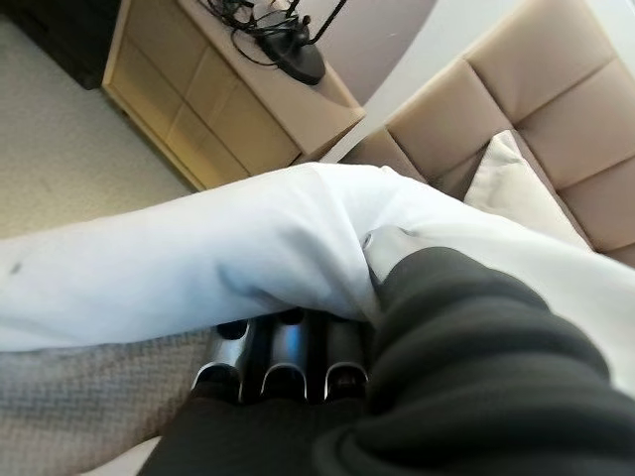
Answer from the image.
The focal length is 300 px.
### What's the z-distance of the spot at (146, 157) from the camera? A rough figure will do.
74 cm

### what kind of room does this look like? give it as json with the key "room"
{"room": "bedroom"}

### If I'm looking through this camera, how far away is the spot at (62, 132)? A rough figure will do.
65 cm

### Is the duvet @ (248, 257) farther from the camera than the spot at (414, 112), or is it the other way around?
The spot at (414, 112)

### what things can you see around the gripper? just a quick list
white bedding, cushion, padded headboard, wooden drawers, black cables, carpet

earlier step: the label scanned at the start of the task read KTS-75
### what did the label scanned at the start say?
the label read KTS-75.

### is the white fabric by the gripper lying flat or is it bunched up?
it's bunched up into a raised fold.

